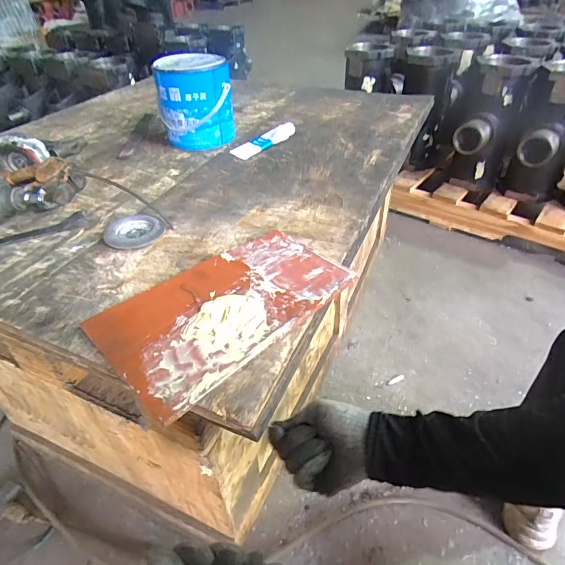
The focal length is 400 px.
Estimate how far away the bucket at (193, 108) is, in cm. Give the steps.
Edge pixels: (193, 53), (193, 151)
True size ≈ 21.6 cm
Size in the image = 151 − 53 = 98 px
Distance = focal length × true size / size in the image = 400 × 21.6 / 98 = 88.2 cm
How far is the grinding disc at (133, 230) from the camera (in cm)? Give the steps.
Edge pixels: (102, 237), (165, 227)
True size ≈ 10.0 cm
Size in the image = √((165 − 102)² + (237 − 227)²) = 64 px
Distance = focal length × true size / size in the image = 400 × 10.0 / 64 = 62.5 cm
